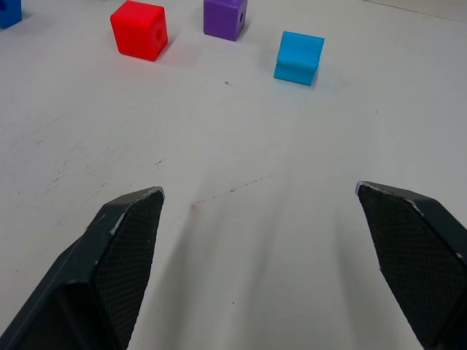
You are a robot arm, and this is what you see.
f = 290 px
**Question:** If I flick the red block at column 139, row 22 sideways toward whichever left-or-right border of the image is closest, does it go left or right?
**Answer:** left

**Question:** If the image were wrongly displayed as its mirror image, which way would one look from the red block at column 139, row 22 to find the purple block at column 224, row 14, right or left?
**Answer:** left

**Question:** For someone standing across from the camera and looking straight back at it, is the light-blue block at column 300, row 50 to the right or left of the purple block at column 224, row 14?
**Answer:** left

